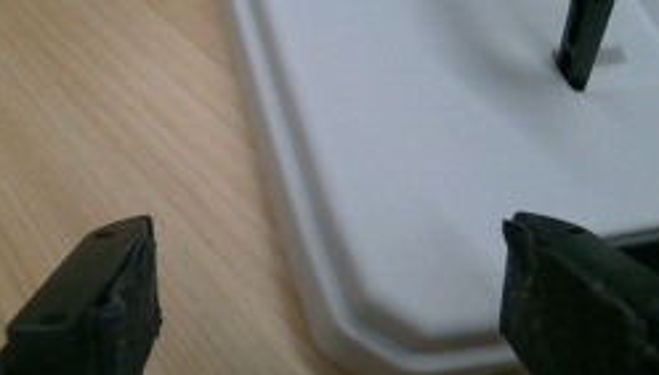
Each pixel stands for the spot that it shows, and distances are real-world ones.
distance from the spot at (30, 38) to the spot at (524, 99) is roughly 14.8 centimetres
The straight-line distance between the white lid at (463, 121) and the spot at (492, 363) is 6.2 centimetres.
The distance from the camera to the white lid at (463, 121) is 15.8 centimetres.
